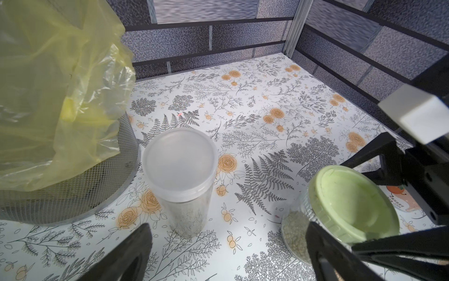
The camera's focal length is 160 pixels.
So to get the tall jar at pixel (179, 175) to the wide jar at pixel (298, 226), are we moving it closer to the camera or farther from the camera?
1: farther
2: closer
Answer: 1
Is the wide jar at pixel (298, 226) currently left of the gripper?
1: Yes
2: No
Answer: 2
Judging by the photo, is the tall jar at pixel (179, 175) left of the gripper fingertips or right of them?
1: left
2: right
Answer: 1
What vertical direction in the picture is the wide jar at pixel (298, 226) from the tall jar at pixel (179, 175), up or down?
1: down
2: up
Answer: 1
